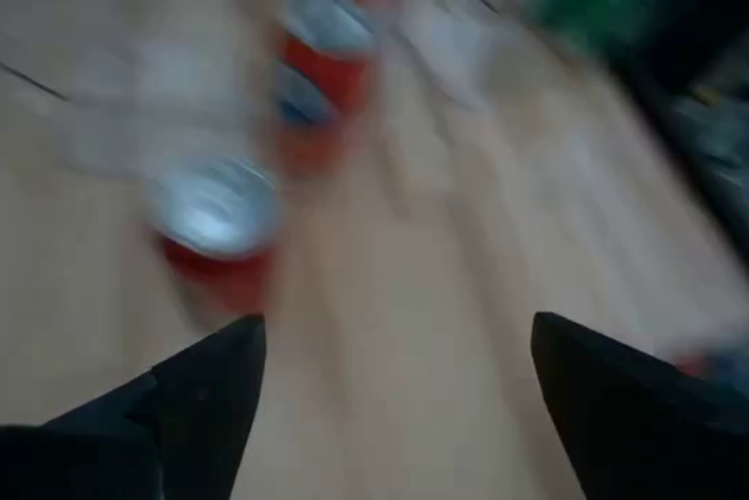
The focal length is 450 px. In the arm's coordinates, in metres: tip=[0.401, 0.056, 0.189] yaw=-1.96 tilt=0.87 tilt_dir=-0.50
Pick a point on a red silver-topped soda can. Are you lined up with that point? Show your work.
Red silver-topped soda can: pixel (214, 200)
Spot straight below the gripper: (323, 436)
Error right in the image ≈ -0.063 m
Error up in the image ≈ 0.085 m
Image right, in the arm's axes = (cos(yaw), sin(yaw)) = (cos(-1.96), sin(-1.96)) = (-0.379, -0.925)
Image up, in the arm's axes = (-sin(yaw), cos(yaw)) = (0.925, -0.379)
Move = error right × image right + error up × image up = -0.063 × (-0.379, -0.925) + 0.085 × (0.925, -0.379) = (0.103, 0.026) m
Target = tip + move = (0.401, 0.056) + (0.103, 0.026) = (0.504, 0.082) m
Distance to move = √(0.103² + 0.026²) = 0.106 m
Lined up (within 0.02 m)? 0.106 ≥ 0.02, so no
